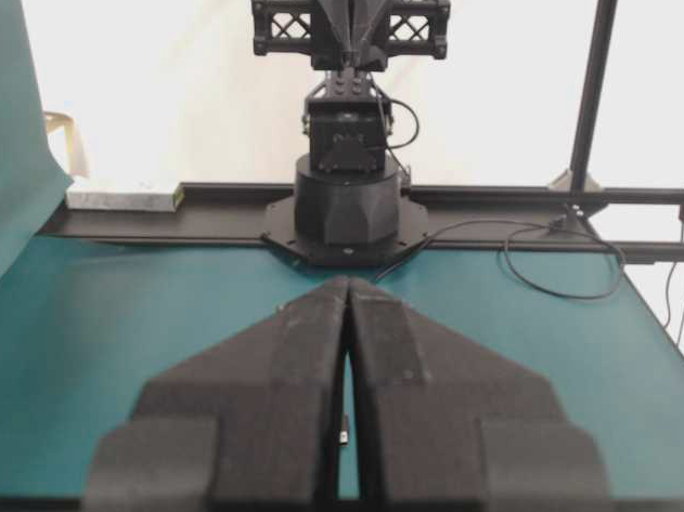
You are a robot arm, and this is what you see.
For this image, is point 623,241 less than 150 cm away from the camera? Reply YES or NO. YES
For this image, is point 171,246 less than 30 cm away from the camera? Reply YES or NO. NO
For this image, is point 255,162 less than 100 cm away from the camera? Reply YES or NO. NO
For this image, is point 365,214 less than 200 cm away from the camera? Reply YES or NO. YES
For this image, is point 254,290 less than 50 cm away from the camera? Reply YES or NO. NO
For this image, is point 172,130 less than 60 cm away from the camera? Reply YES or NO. NO
